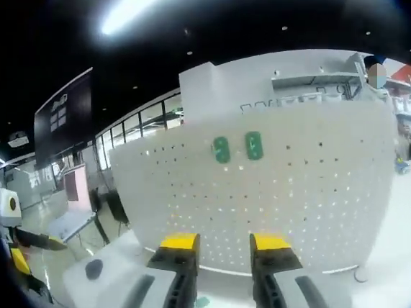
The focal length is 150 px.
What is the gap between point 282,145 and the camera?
20.7cm

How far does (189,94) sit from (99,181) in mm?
3903

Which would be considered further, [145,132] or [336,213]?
[145,132]

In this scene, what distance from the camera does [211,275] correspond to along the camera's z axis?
1.006 ft

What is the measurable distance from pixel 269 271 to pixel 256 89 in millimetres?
2879

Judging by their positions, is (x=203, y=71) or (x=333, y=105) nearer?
(x=333, y=105)

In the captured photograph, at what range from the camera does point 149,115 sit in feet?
14.531

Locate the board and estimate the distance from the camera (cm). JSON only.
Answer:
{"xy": [307, 194], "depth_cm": 19.8}

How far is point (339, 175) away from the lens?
0.168 m

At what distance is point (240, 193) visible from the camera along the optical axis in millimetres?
250

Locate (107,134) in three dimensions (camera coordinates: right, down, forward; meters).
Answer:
(-4.281, -0.867, 5.552)

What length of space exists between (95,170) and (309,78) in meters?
6.487

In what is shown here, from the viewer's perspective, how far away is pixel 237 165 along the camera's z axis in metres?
0.244

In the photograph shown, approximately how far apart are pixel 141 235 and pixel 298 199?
489 mm

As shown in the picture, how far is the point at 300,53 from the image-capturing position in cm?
194.8

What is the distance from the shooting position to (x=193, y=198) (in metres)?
0.298

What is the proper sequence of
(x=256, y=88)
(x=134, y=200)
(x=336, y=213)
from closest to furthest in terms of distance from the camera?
(x=336, y=213) < (x=134, y=200) < (x=256, y=88)

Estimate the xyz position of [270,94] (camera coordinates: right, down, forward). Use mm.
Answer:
(1125, -1081, 2399)
